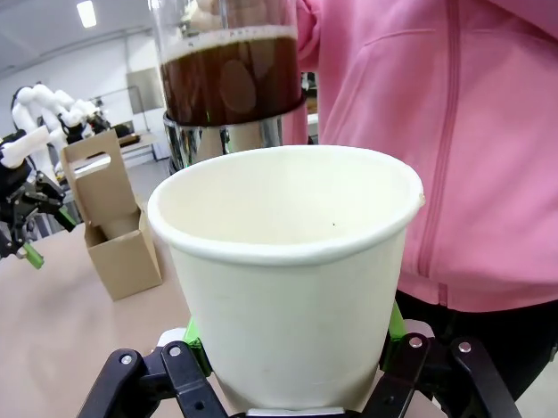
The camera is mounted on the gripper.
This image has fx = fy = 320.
Question: Is the spot at (179,381) nearer the camera than the spot at (130,250), or is it the reverse?
Answer: the spot at (179,381)

Question: Depth to the spot at (443,69), please. Measure in centimetres. Round it. Don't use digits.
Answer: nineteen centimetres

Question: Tell me the distance from the viewpoint to the spot at (151,394). Measure in centimetres. Round it. Don't use digits.
Answer: nine centimetres

Question: i need the depth for the spot at (90,23)
Measure in centimetres. Round it. Don't use digits.
Answer: three hundred ninety-one centimetres

Question: What is the distance between the camera and the spot at (484,364)? Measure in centimetres. Round it. Don't use digits.
Answer: eight centimetres

Question: Quick one: depth of the spot at (119,200)? Measure in centimetres. Round it. Don't use digits.
Answer: forty-seven centimetres

